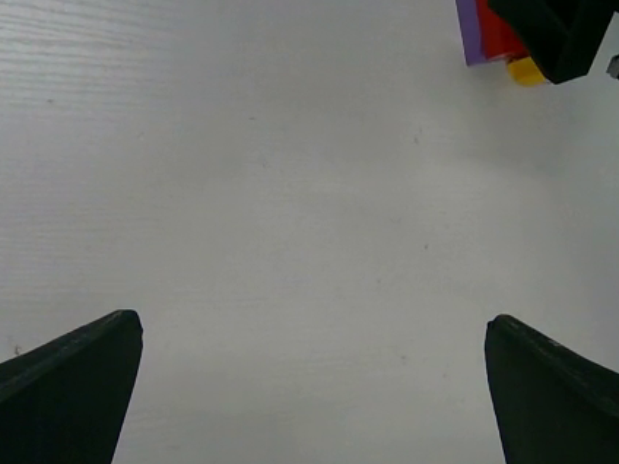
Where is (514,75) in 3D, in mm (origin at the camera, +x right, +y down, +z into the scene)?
(137, -105, 380)

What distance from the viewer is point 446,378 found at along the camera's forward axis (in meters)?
0.38

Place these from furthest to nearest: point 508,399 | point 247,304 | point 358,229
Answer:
1. point 358,229
2. point 247,304
3. point 508,399

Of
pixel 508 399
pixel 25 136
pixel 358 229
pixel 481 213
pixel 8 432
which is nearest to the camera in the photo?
pixel 8 432

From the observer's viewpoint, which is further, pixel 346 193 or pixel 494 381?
pixel 346 193

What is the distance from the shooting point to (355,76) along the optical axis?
0.34 metres

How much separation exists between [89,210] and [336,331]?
0.510 ft

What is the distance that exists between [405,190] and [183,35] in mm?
157

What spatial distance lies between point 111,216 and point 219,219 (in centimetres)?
5.6

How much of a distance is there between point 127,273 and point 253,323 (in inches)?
2.93

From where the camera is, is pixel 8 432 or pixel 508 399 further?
pixel 508 399

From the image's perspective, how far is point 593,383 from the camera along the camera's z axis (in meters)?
0.09

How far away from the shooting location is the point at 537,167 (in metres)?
0.40

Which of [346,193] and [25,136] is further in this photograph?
[346,193]

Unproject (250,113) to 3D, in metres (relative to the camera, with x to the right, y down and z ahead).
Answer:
(-0.033, -0.066, 0.322)

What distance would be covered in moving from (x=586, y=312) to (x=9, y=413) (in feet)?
1.37

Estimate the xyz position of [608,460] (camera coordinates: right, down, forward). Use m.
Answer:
(0.044, 0.033, 0.080)

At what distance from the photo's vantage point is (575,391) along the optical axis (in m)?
0.09

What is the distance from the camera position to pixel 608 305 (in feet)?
1.40

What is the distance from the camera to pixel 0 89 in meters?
0.28

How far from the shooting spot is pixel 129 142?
30.0 centimetres

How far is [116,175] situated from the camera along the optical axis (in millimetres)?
298

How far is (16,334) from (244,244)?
0.12 metres
